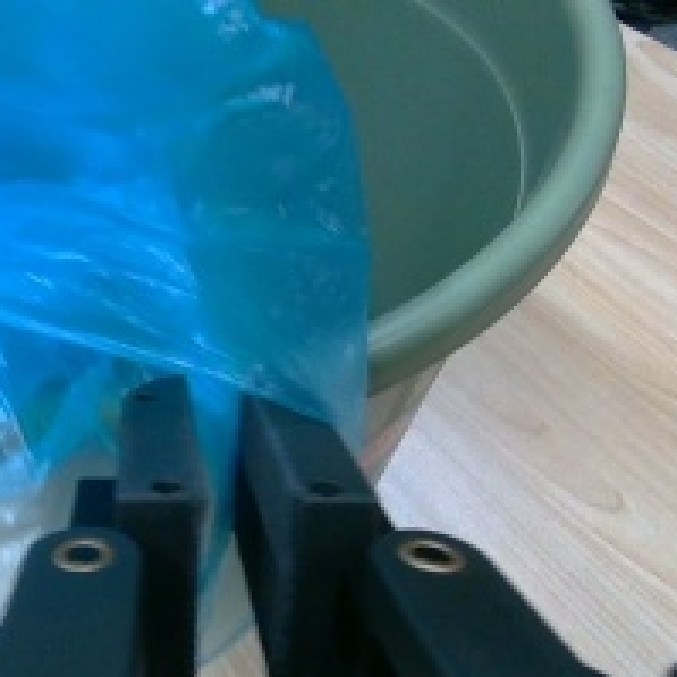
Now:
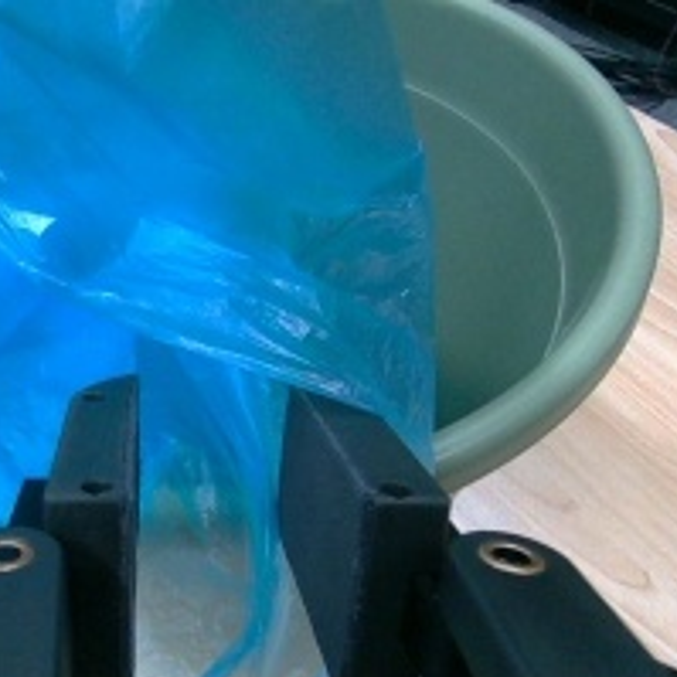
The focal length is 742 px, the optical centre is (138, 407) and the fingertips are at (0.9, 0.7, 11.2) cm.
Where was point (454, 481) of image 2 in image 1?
[393, 375]
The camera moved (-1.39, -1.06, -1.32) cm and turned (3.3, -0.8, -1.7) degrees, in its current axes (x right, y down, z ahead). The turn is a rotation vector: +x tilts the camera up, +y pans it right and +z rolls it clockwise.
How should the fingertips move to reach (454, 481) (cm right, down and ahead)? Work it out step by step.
Match in image 1: (393, 375)
Lens distortion: small
Without the rotation = (393, 375) rotated by (-3.3, 0.8, 1.7) degrees = (405, 425)
Shift in y = 425 − 481 = -56 px
Pixels from centre = 425 − 407 = 18 px
Depth = (focal length × move down − pixels from centre × move ahead) ÷ shift = (742 × (-1.06) − 18 × (-1.32)) ÷ (-56) = (-786.52 − (-23.76)) ÷ (-56) = -762.76 ÷ (-56) = 13.6 cm
Right of the camera = (x − centre x) × depth ÷ focal length = (454 − 138) × 13.6 ÷ 742 = 5.8 cm
Down from the camera = (y − centre y) × depth ÷ focal length = (481 − 407) × 13.6 ÷ 742 = 1.4 cm
From the fingertips = (right, down, depth) − fingertips = (5.8, 1.4, 13.6) − (0.9, 0.7, 11.2) = (4.9, 0.7, 2.4) cm
Would closing now pinch that exact spot? no
